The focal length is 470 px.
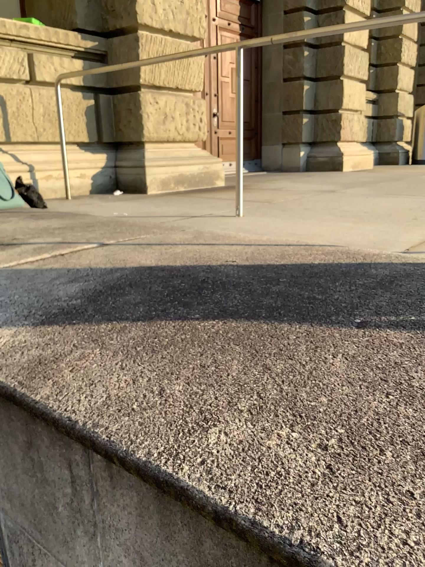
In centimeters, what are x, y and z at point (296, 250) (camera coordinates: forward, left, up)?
(184, -33, 10)

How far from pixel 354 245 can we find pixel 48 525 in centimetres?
151

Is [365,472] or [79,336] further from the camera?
[79,336]

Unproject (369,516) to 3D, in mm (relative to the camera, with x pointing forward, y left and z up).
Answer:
(513, -171, -258)

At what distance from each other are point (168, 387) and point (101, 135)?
4329 millimetres

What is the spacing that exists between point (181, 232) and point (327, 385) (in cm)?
156

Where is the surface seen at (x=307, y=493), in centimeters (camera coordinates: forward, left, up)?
(55, -11, -25)

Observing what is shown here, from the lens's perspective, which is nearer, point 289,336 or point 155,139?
point 289,336

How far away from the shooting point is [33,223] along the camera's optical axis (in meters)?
2.50

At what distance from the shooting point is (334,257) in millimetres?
1733

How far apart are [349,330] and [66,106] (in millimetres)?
4058

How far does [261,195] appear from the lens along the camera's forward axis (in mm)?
3727

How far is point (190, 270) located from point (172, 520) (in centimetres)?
81

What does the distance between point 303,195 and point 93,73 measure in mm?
2398

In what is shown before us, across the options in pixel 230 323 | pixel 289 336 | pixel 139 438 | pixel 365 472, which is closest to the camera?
pixel 365 472

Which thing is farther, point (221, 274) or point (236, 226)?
point (236, 226)

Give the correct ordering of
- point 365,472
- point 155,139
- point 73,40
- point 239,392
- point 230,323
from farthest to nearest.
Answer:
point 155,139
point 73,40
point 230,323
point 239,392
point 365,472

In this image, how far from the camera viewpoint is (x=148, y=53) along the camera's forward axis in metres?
4.53

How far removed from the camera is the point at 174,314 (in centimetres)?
111

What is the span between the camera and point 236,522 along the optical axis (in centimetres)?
55

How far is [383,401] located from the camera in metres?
0.72

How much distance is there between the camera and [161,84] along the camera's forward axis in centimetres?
464

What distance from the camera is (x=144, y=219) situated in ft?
8.82
